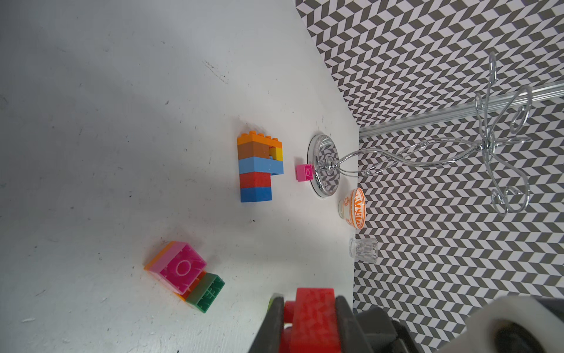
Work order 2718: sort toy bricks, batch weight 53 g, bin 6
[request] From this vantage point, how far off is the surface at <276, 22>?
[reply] About 15.8 in
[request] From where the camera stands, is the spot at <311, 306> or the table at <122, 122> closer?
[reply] The spot at <311, 306>
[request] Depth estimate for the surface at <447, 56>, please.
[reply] About 21.0 in
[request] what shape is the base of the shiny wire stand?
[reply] round, like a disc
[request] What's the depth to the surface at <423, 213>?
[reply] About 28.1 in
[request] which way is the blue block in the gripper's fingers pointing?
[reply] The block in the gripper is red, not blue.
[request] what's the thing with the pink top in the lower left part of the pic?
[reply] It's a small cluster of toy building bricks.
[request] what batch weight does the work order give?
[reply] The batch weight is 53 g.
